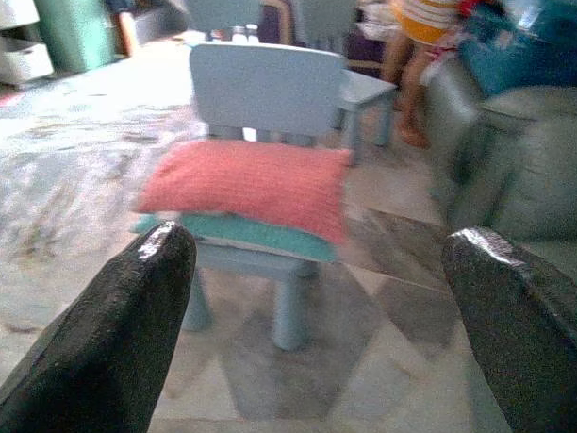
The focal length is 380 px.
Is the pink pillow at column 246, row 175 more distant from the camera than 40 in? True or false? False.
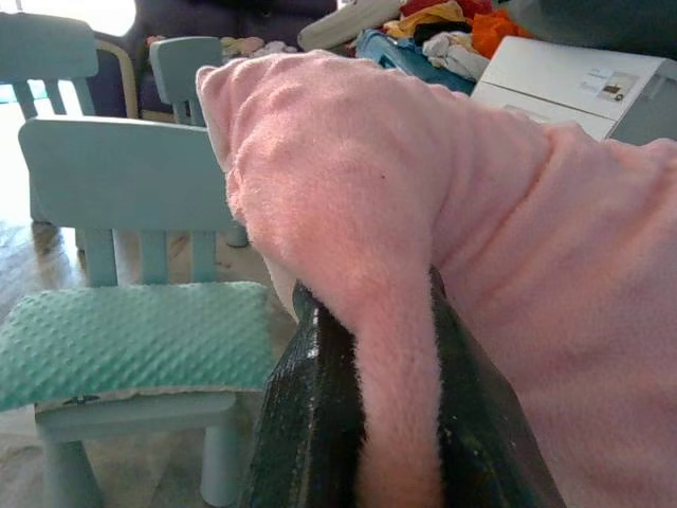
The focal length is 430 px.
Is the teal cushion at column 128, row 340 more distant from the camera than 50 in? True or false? False.
